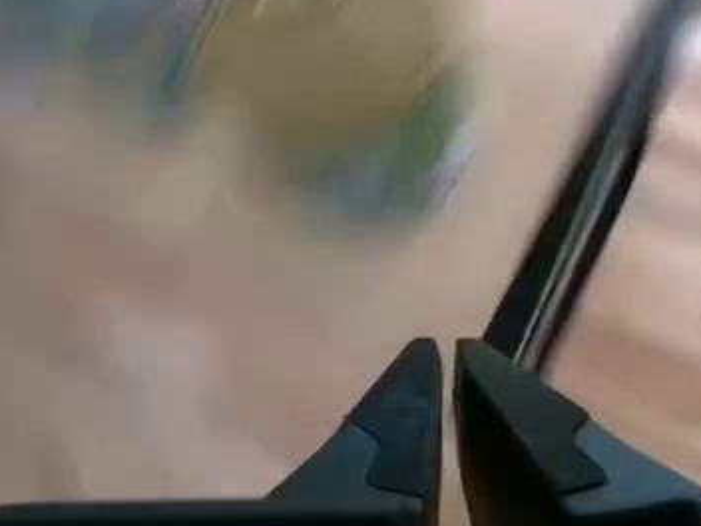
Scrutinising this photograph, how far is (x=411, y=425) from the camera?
0.073m

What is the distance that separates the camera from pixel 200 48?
1.570 ft

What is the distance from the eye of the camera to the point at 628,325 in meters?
0.350

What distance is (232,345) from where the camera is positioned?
1.287 feet

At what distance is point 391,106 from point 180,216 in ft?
0.515

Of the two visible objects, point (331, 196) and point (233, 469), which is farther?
point (331, 196)

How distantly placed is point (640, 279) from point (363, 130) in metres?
0.197

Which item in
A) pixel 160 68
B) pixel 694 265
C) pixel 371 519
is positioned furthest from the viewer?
pixel 160 68

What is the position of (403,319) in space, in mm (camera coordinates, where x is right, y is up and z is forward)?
(32, -33, 377)

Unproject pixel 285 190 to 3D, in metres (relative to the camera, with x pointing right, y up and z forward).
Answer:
(-0.041, 0.047, 0.423)

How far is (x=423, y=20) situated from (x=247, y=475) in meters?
0.319

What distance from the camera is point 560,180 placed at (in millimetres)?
388

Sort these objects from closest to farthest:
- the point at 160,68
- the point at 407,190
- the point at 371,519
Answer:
1. the point at 371,519
2. the point at 407,190
3. the point at 160,68

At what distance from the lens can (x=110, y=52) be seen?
0.494 m

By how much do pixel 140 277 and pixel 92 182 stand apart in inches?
3.36

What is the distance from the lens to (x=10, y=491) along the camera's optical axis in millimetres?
387

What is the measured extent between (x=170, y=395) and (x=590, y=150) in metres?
0.295

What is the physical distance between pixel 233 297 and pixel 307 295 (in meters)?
0.047

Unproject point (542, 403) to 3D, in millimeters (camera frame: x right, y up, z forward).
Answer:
(24, -17, 78)

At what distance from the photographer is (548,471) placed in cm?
6.2

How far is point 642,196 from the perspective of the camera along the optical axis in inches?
14.71

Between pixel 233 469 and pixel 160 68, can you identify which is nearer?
pixel 233 469

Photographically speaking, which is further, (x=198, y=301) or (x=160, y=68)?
(x=160, y=68)
